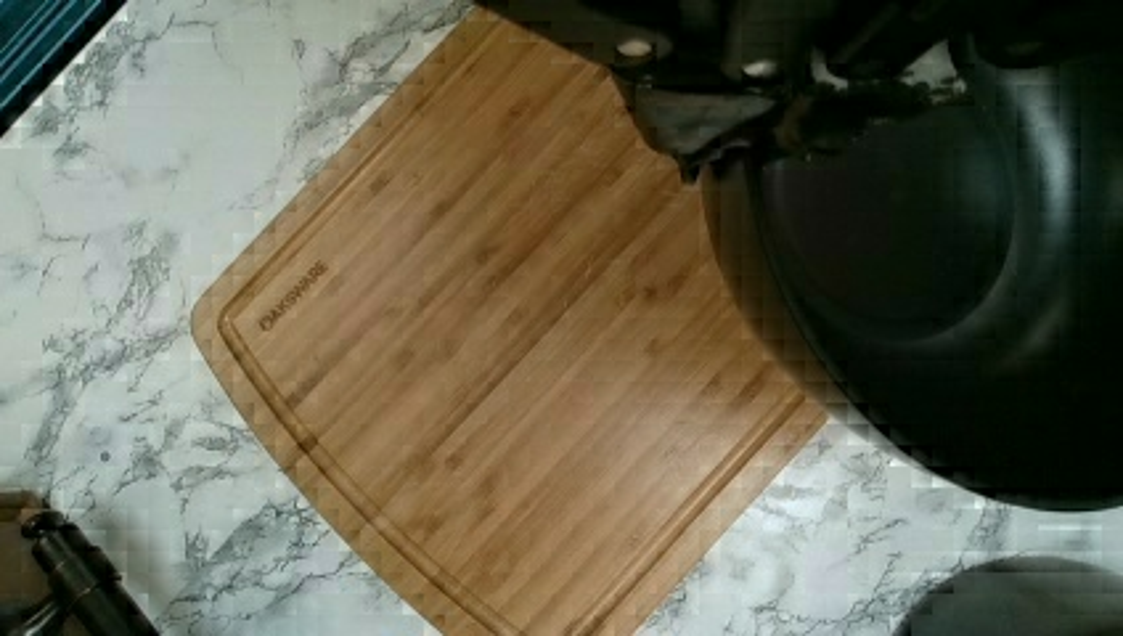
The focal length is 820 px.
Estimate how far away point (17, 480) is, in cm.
48.4
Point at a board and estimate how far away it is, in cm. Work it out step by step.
Pixel: (504, 359)
Edge pixels: (326, 168), (716, 539)
Size in the image = √((716 - 326)² + (539 - 168)²) = 538 px
Physical size ≈ 29.6 cm
Distance from the camera = focal length · physical size / size in the image = 820 · 29.6 / 538 = 45.1 cm
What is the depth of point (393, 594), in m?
0.445
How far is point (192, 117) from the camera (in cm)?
50.4
